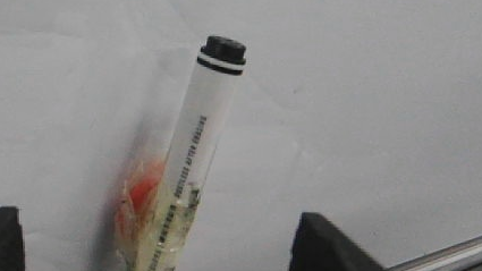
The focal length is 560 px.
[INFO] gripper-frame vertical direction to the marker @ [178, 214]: down
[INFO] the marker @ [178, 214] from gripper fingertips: 2.7 inches
